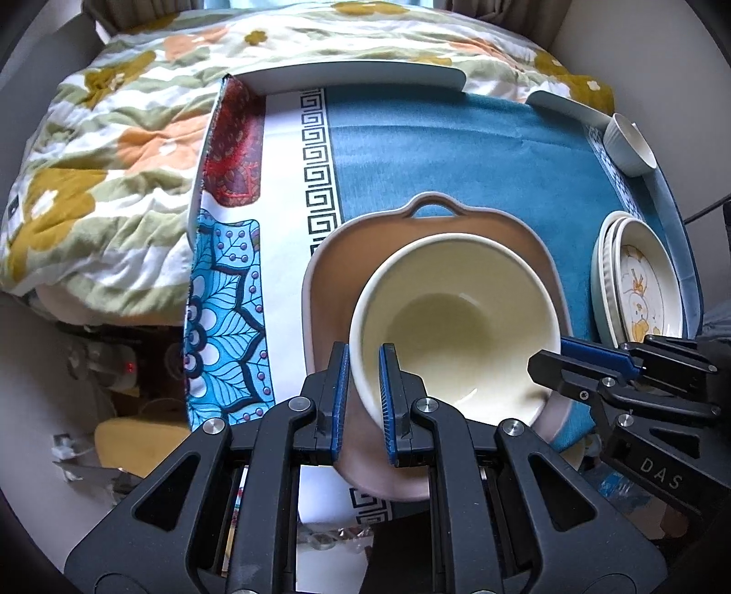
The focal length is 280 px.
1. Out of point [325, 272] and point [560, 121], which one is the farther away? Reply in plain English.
Of point [325, 272] and point [560, 121], the one sitting further away is point [560, 121].
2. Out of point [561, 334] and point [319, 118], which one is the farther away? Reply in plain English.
Of point [561, 334] and point [319, 118], the one sitting further away is point [319, 118].
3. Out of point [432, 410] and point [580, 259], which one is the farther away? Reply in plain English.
Of point [432, 410] and point [580, 259], the one sitting further away is point [580, 259].
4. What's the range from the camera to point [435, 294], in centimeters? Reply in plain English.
From the viewpoint of this photo, point [435, 294] is 16.9 cm away.
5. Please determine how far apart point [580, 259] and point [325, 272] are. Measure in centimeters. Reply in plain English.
Point [580, 259] and point [325, 272] sit about 26.2 cm from each other.
